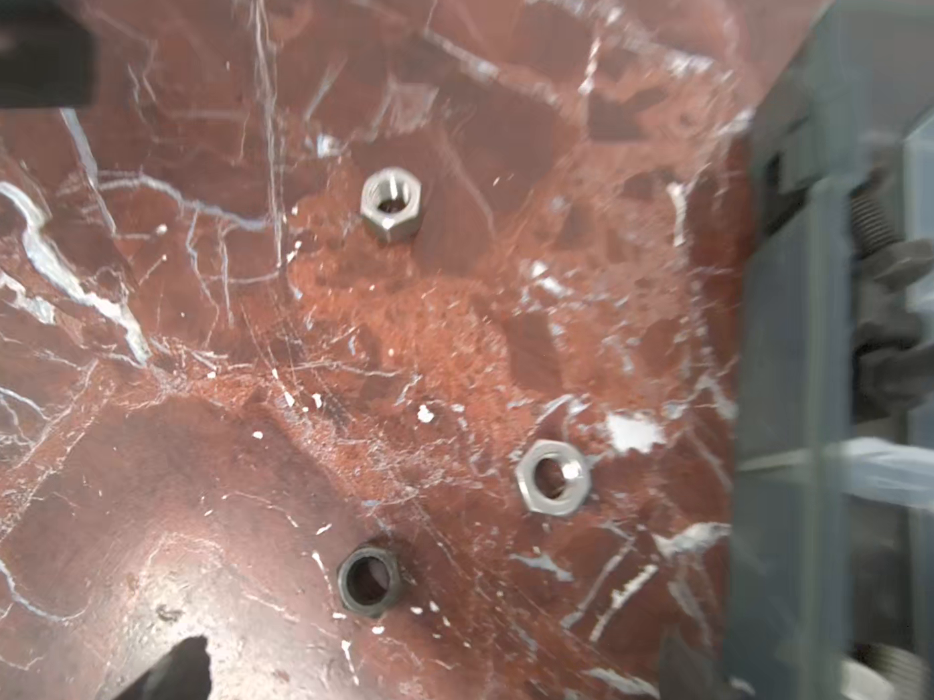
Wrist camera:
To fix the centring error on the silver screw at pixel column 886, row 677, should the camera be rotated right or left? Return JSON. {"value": "right"}
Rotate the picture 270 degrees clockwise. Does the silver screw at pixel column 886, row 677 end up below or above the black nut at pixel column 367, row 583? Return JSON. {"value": "above"}
